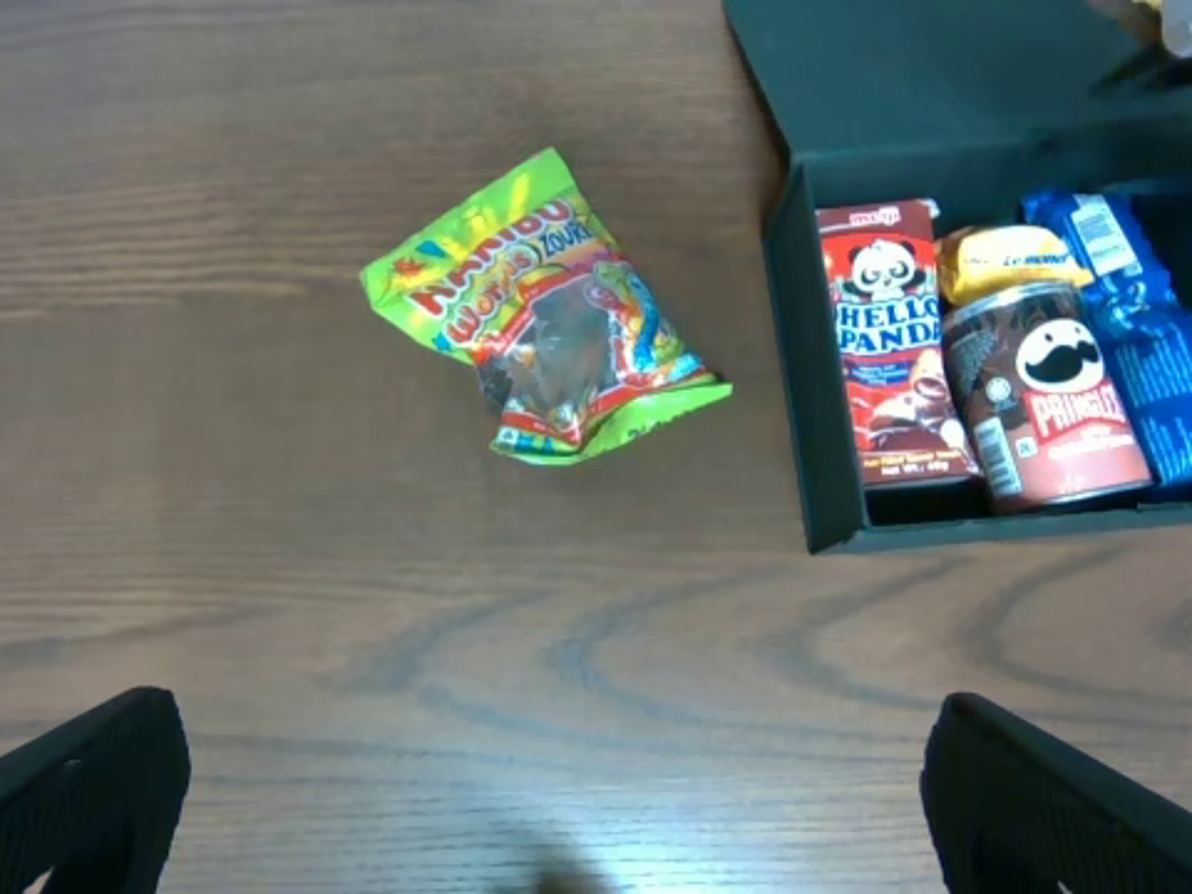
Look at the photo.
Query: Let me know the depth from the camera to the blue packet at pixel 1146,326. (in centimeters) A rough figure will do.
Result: 38
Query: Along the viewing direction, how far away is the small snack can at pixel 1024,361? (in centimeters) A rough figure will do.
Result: 36
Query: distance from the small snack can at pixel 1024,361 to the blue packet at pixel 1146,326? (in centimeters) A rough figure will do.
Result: 7
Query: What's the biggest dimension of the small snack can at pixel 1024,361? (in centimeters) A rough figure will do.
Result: 10
